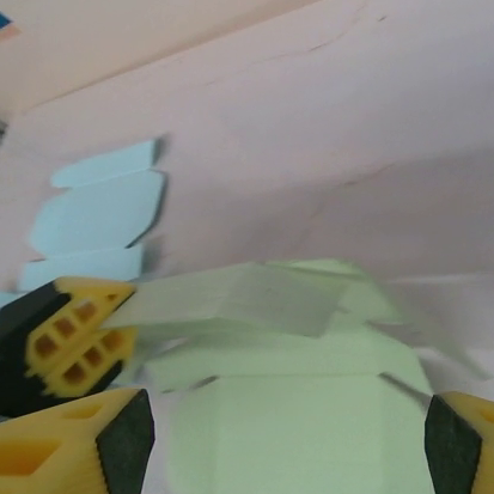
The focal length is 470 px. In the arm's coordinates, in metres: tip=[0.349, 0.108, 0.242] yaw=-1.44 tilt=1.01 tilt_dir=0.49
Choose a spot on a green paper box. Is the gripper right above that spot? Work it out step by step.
Green paper box: pixel (297, 435)
Going straight down, the gripper lands at: (478, 450)
Offset right in the picture ~ -0.122 m
Offset up in the picture ~ 0.011 m
Picture right, in the arm's axes = (cos(yaw), sin(yaw)) = (cos(-1.44), sin(-1.44)) = (0.130, -0.991)
Picture up, in the arm's axes = (-sin(yaw), cos(yaw)) = (0.991, 0.130)
Move = offset right * picture right + offset up * picture up = -0.122 * (0.130, -0.991) + 0.011 * (0.991, 0.130) = (-0.005, 0.122) m
New position = tip + move = (0.349, 0.108) + (-0.005, 0.122) = (0.344, 0.230) m
Distance to move = sqrt((-0.005)**2 + 0.122**2) = 0.122 m
Lined up (within 0.02 m)? 0.122 >= 0.02, so no
